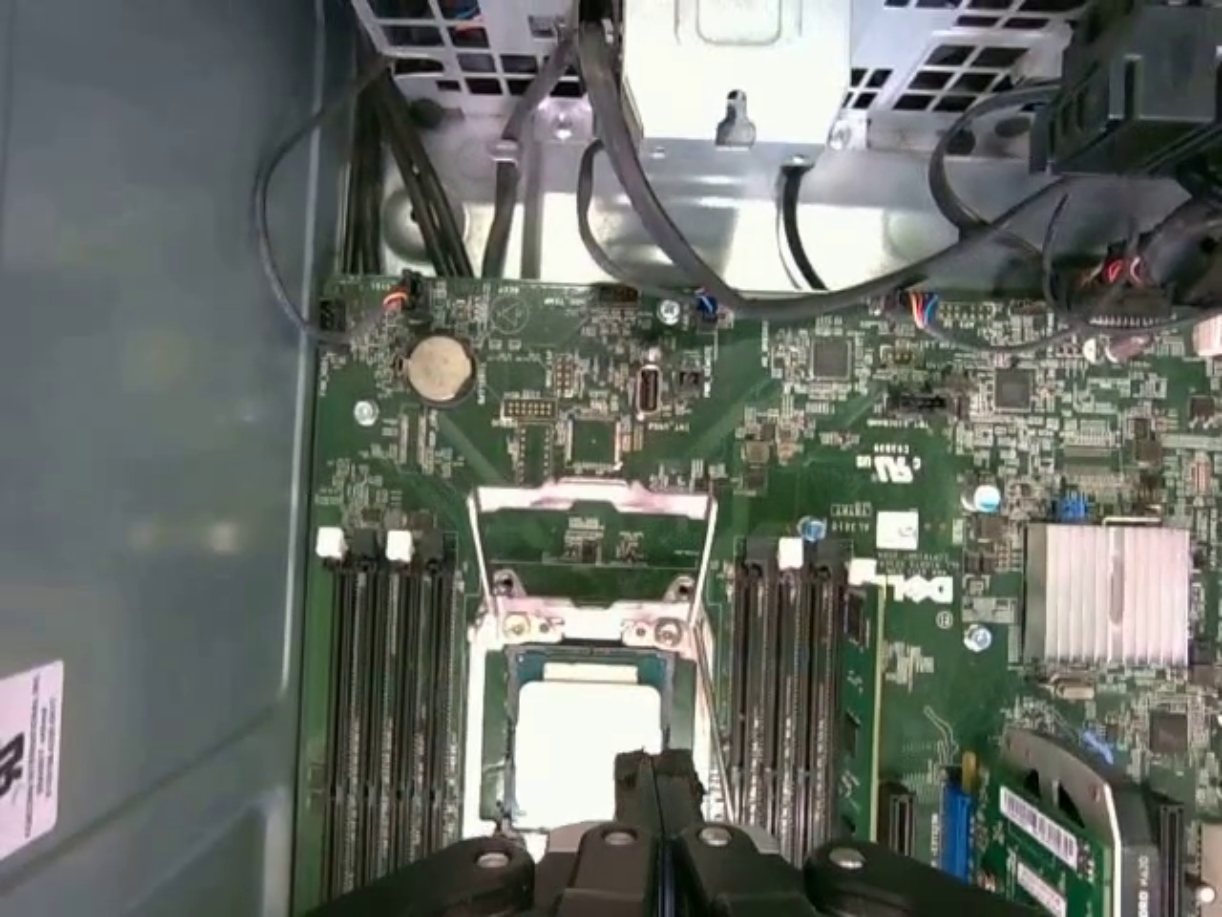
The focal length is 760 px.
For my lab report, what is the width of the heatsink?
4.8 cm
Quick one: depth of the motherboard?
22.0 cm
